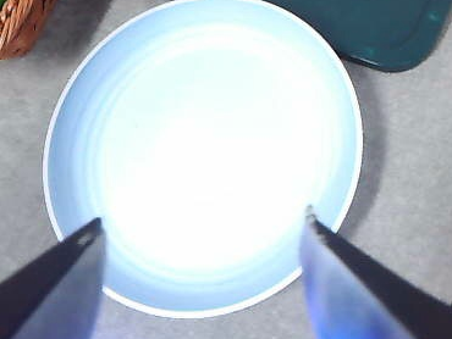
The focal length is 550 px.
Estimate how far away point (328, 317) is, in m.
0.112
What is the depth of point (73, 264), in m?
0.103
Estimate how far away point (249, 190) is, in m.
0.332
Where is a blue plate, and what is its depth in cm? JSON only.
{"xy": [78, 128], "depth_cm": 37.7}
